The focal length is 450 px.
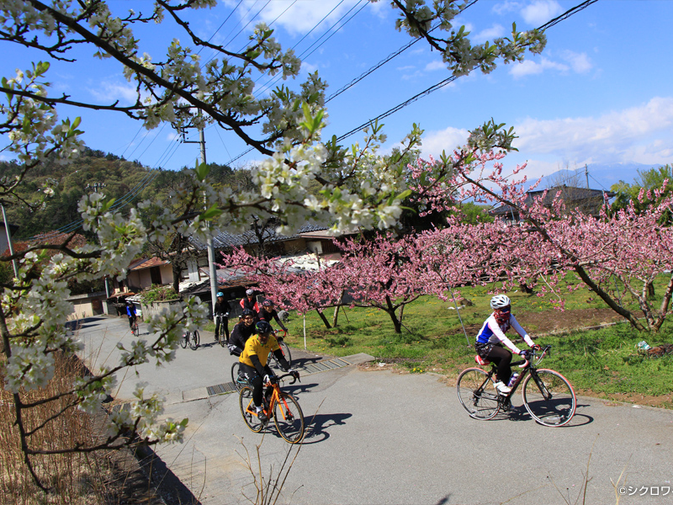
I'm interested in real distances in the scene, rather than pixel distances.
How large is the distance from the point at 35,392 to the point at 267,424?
297 centimetres

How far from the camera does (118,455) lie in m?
4.70

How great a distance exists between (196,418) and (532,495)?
5.31 metres

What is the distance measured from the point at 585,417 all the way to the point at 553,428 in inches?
21.9

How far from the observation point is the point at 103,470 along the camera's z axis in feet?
13.8

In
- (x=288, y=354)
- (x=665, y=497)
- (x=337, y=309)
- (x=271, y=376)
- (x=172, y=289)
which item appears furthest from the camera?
(x=172, y=289)

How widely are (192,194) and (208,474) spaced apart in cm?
422

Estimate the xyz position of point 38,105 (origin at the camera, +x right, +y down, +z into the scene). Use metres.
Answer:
(-1.86, -0.92, 2.89)

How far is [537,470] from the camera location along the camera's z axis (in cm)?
458

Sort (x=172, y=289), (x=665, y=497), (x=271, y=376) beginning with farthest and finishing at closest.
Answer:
(x=172, y=289)
(x=271, y=376)
(x=665, y=497)

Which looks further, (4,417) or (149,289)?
(149,289)

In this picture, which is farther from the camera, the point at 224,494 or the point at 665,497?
the point at 224,494

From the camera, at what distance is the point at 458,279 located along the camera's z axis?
41.2ft

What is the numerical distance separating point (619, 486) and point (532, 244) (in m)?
8.08

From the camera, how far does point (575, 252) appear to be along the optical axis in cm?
1009

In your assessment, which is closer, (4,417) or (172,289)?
(4,417)

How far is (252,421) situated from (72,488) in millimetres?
3376

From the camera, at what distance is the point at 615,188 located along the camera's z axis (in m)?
40.4

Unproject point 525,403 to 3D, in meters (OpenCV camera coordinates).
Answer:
(2.49, 1.99, 5.92)

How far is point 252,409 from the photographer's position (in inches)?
259

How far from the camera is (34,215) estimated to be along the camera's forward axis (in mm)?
4246

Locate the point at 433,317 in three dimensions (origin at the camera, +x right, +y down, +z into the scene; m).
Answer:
(3.62, 2.43, 16.82)

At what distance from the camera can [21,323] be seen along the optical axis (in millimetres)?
2385
